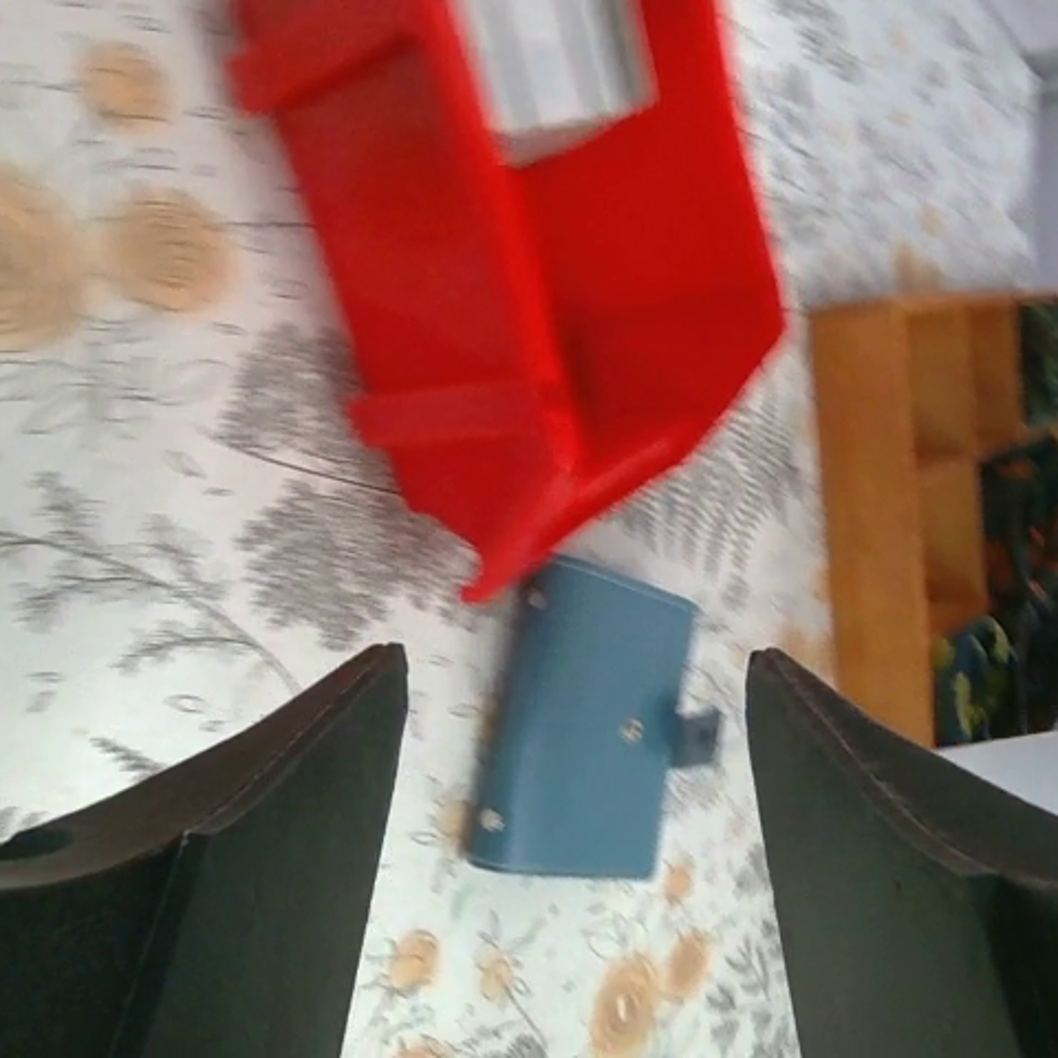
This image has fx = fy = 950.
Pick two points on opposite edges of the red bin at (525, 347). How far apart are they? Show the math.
Physical size ≈ 12.9 cm
Opposite edges: (340, 304), (758, 215)
Size in pixels = sqrt((758 - 340)^2 + (304 - 215)^2) = 427 px
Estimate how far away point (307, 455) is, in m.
0.26
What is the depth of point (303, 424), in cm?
25.7
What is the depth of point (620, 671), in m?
0.33
